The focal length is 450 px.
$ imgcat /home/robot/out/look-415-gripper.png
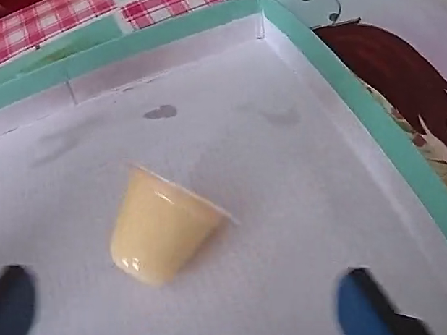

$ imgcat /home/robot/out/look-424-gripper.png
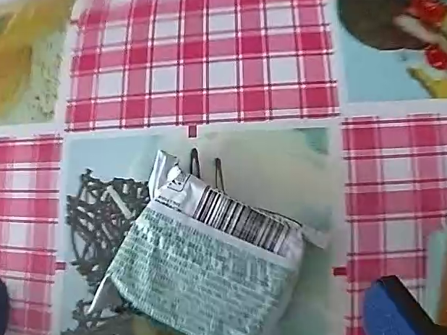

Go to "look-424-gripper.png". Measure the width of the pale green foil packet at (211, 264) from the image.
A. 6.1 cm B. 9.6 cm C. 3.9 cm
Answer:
A
